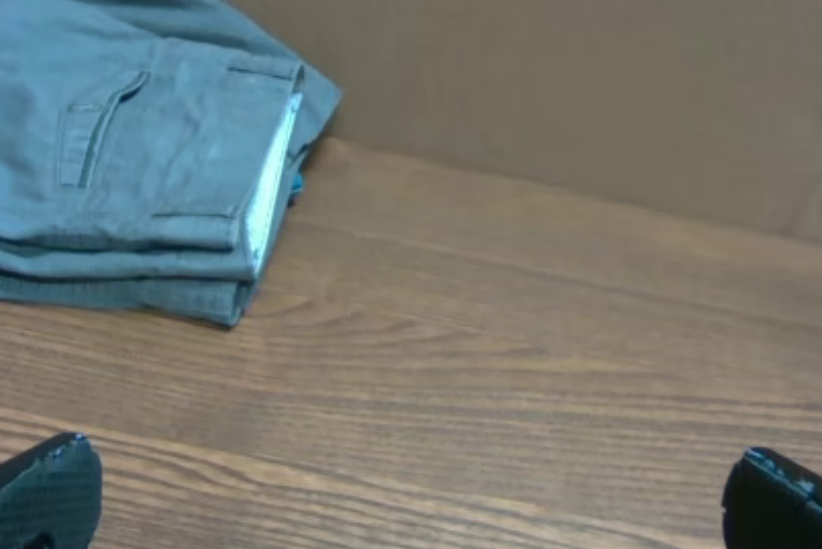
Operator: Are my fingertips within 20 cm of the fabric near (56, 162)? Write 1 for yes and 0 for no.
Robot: 0
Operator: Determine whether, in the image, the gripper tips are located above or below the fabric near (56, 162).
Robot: below
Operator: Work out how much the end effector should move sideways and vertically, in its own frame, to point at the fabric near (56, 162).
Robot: 20.8 cm left, 5.5 cm down
